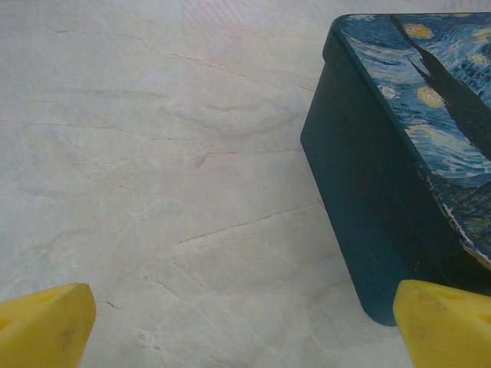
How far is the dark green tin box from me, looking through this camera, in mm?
100
